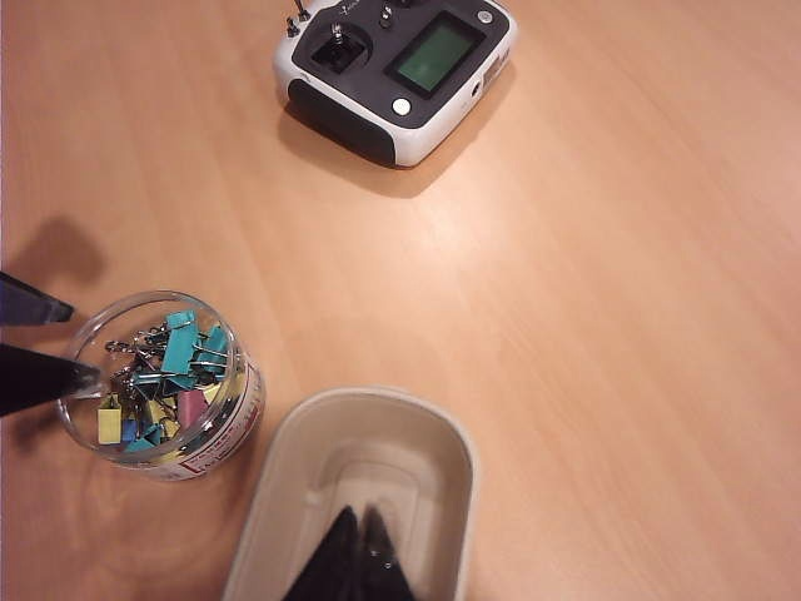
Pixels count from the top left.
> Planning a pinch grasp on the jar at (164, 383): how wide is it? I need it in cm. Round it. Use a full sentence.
The jar at (164, 383) is approximately 10 cm in width.
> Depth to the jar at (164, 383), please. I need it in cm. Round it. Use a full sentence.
Measured from the camera, the jar at (164, 383) is 34 cm away.
